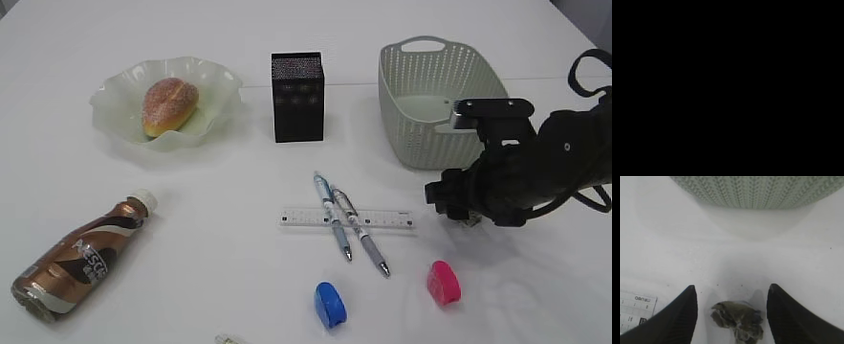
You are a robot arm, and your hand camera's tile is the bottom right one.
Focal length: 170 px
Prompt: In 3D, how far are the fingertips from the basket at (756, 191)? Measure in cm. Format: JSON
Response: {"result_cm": 6.7}

